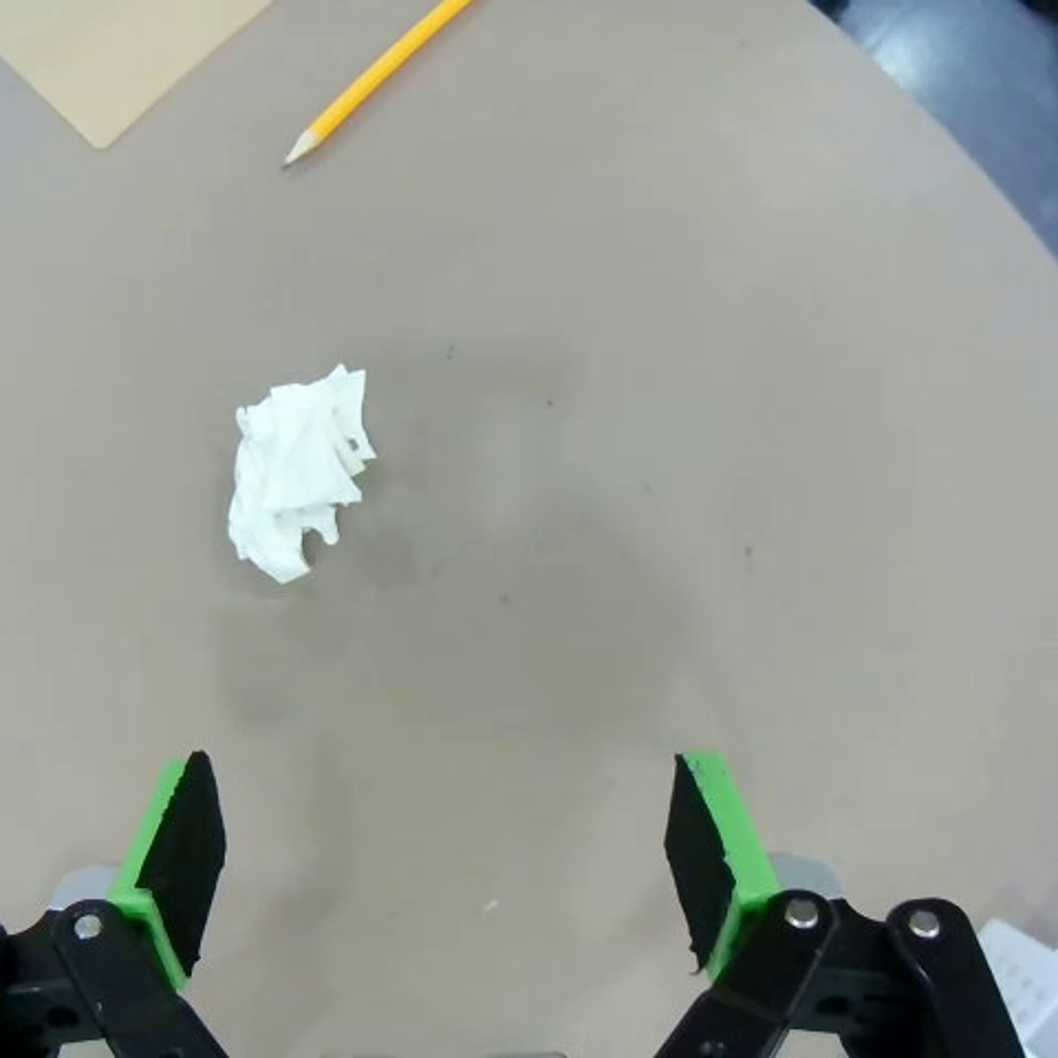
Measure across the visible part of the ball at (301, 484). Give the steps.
True size ≈ 6.4 cm
Edge pixels: (293, 579), (310, 382)
Size in the image = sqrt((310 - 293)^2 + (579 - 382)^2) = 198 px
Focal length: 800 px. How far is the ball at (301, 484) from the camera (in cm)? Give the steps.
Distance from the camera = focal length * true size / size in the image = 800 * 6.4 / 198 = 25.9 cm
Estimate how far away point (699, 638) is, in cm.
27.7
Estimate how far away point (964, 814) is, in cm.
28.4
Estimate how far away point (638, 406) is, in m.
0.271
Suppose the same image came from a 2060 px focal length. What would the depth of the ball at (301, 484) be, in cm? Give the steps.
Distance from the camera = focal length * true size / size in the image = 2060 * 6.4 / 198 = 66.6 cm
